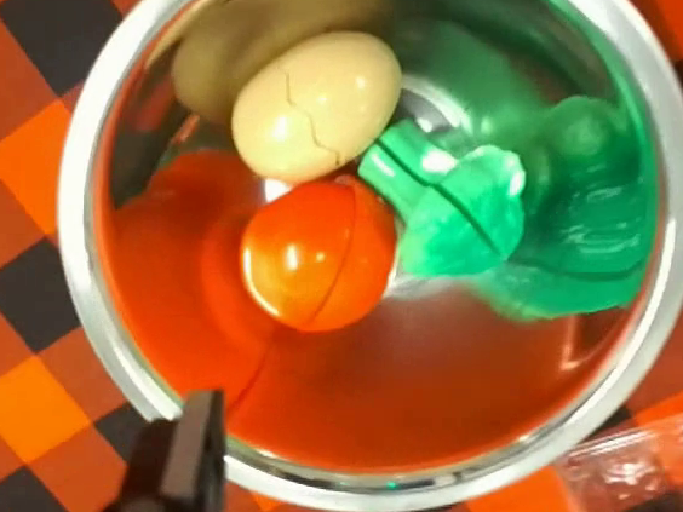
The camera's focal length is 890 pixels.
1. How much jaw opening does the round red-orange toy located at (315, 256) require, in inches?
About 2.3 in.
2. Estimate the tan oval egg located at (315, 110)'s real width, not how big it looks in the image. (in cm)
About 4.4 cm.
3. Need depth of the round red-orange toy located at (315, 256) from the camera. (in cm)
About 32.3 cm.
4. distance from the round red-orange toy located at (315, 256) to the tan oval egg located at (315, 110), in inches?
About 2.1 in.
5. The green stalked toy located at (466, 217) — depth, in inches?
About 12.2 in.
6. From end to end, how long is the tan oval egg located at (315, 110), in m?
About 0.064 m.
